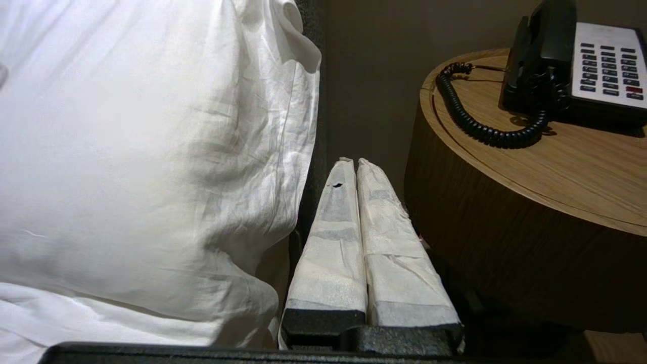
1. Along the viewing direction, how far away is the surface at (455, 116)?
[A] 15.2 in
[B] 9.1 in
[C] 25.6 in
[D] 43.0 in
[A]
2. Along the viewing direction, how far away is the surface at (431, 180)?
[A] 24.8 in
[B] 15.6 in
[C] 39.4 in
[B]
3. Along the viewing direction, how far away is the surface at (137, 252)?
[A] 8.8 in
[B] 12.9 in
[A]
